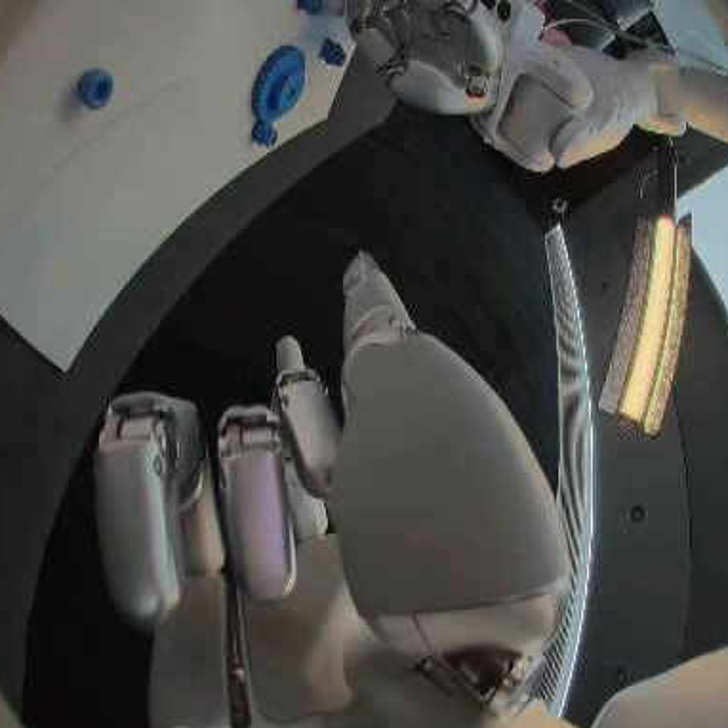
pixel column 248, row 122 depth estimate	185 mm
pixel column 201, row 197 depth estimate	193 mm
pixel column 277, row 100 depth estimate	174 mm
